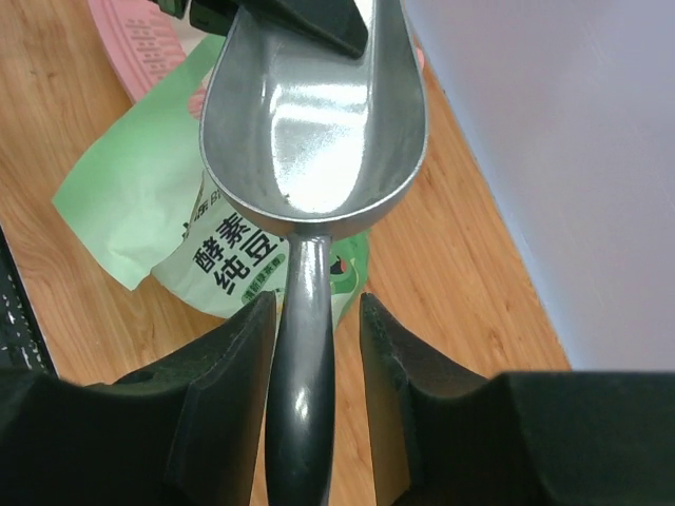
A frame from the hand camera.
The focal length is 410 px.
Q1. What's the camera depth reading for pixel <501, 33>, in millimetres?
A1. ~683mm

Q2. What's the camera depth reading for pixel <194, 81>, in millimetres?
A2. ~272mm

Q3. What's the camera depth reading for pixel <211, 291>, in millimetres?
A3. ~325mm

Q4. What's the camera depth reading for pixel <500, 364>, in millimetres?
A4. ~653mm

Q5. What's the camera depth reading for pixel <253, 162>, in millimetres?
A5. ~161mm

